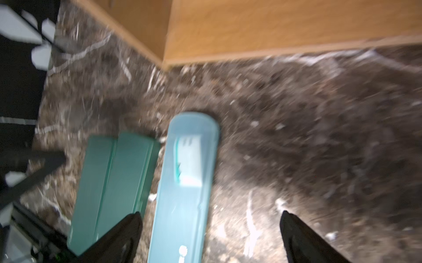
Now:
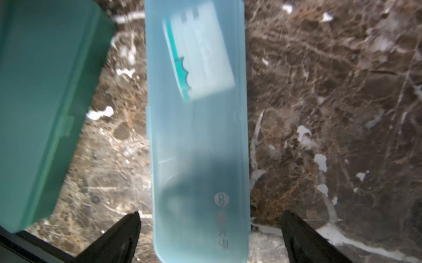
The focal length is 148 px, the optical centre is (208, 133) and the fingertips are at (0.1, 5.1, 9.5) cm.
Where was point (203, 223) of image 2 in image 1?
out of view
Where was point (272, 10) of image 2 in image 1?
[245, 126]
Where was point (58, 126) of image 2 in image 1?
[136, 208]
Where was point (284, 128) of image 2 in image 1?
[267, 200]
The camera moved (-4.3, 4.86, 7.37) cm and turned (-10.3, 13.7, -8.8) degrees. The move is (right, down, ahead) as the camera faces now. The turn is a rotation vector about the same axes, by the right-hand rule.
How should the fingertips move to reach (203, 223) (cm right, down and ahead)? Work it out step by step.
Match in image 1: out of view, so can't triangulate
Depth ≈ 10.0 cm
Right of the camera ≈ -0.4 cm
Down from the camera ≈ 5.7 cm
From the fingertips = (right, down, depth) - fingertips = (-0.4, 5.7, 10.0) - (0.1, 5.1, 9.5) = (-0.5, 0.6, 0.5) cm
Between the fingers? yes
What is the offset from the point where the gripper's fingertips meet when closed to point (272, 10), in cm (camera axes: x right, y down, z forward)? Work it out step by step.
Match in image 1: (245, 126)
Lens distortion: small, but non-square pixels can throw off triangulation
Depth ≈ 11.3 cm
Right of the camera ≈ 4.9 cm
Down from the camera ≈ -8.8 cm
From the fingertips = (right, down, depth) - fingertips = (4.9, -8.8, 11.3) - (0.1, 5.1, 9.5) = (4.8, -13.9, 1.8) cm
Between the fingers? no
